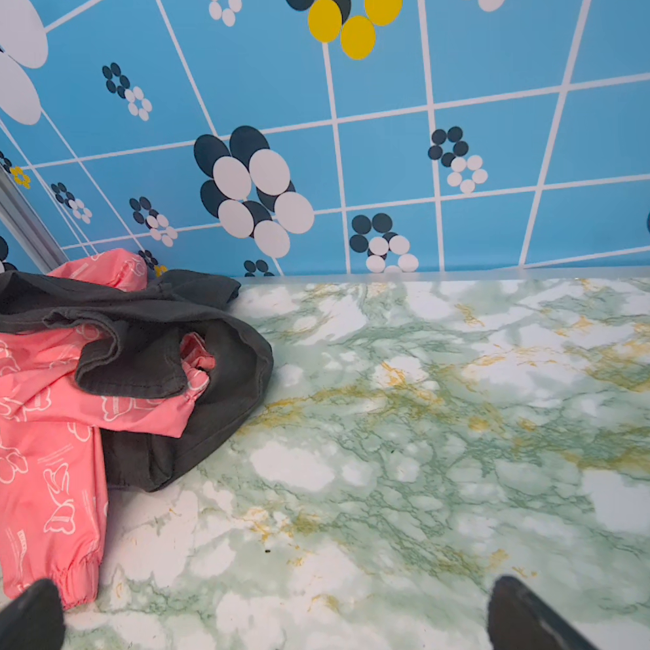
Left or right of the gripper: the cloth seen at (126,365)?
From what I can see, left.
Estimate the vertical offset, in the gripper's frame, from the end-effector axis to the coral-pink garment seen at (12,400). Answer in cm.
The gripper should go 13.4 cm down.
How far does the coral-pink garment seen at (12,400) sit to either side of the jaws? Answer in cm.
From here, 23.4 cm left.
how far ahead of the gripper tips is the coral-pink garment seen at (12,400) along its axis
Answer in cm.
Looks like 28.3 cm.
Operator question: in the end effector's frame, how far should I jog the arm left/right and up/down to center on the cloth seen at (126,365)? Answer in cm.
Move 13.4 cm left and 11.7 cm down.
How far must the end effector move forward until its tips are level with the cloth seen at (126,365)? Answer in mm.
315 mm ahead.
